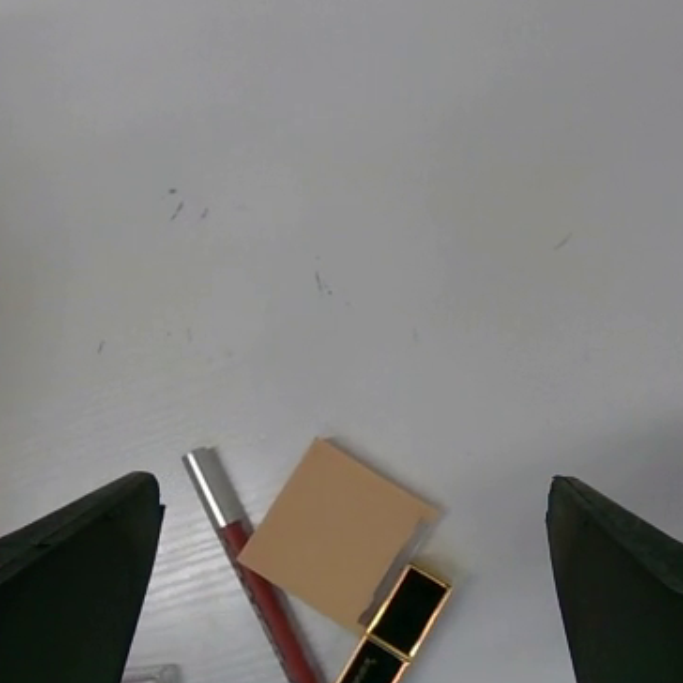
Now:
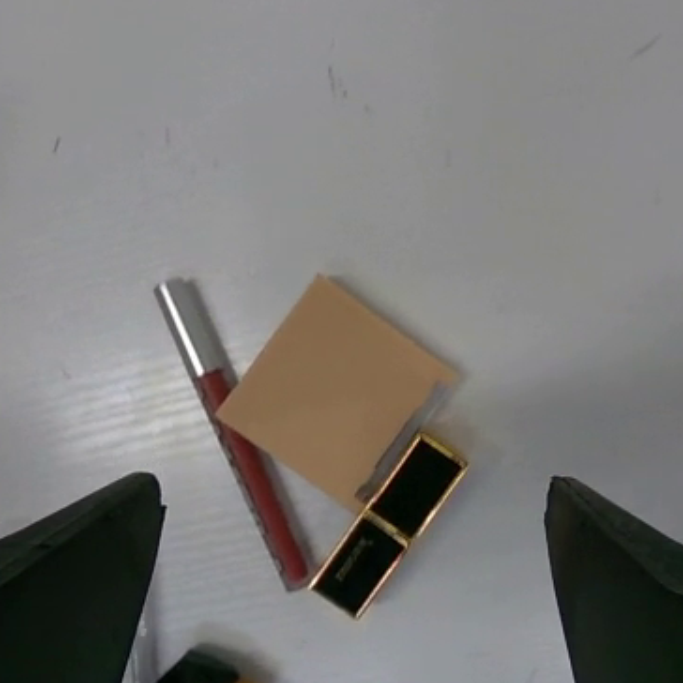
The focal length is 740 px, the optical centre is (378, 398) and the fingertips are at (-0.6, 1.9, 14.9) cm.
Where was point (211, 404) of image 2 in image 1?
[232, 550]
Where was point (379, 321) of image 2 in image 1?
[369, 472]
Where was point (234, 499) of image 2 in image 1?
[255, 633]
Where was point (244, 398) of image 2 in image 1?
[260, 544]
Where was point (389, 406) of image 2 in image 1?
[381, 542]
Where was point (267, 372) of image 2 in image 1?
[278, 520]
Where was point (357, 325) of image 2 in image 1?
[351, 476]
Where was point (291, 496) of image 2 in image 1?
[304, 627]
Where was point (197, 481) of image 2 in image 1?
[223, 619]
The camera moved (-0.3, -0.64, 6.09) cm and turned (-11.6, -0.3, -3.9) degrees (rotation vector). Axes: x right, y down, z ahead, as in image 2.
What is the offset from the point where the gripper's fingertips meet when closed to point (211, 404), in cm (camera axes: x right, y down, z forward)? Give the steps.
Same point in image 1: (232, 550)
Lens distortion: small
Without the rotation = (232, 550) rotated by (11.6, 0.3, 3.9) degrees = (234, 388)
Disparity in x = 234 − 211 = 23 px
Pixels from centre = 234 − 378 = -144 px
Depth = (focal length × move right − pixels from centre × move ahead) ÷ disparity = (740 × (-0.3) − (-144) × 6.09) ÷ 23 = (-222 − (-876.96)) ÷ 23 = 654.96 ÷ 23 = 28.5 cm
Right of the camera = (x − centre x) × depth ÷ focal length = (211 − 378) × 28.5 ÷ 740 = -6.4 cm
Down from the camera = (y − centre y) × depth ÷ focal length = (404 − 398) × 28.5 ÷ 740 = 0.2 cm
From the fingertips = (right, down, depth) − fingertips = (-6.4, 0.2, 28.5) − (-0.6, 1.9, 14.9) = (-5.8, -1.7, 13.6) cm
Between the fingers? no
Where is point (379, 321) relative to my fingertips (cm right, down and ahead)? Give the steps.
Same point in image 1: (369, 472)
Lens distortion: small
Without the rotation = (369, 472) rotated by (11.6, 0.3, 3.9) degrees = (373, 321)
Disparity in x = 373 − 379 = -6 px, too small to triangulate
Depth ≈ 28.5 cm
Right of the camera = (x − centre x) × depth ÷ focal length = (379 − 378) × 28.5 ÷ 740 = 0.0 cm
Down from the camera = (y − centre y) × depth ÷ focal length = (321 − 398) × 28.5 ÷ 740 = -3.0 cm
From the fingertips = (right, down, depth) − fingertips = (0.0, -3.0, 28.5) − (-0.6, 1.9, 14.9) = (0.6, -4.9, 13.6) cm
Between the fingers? no
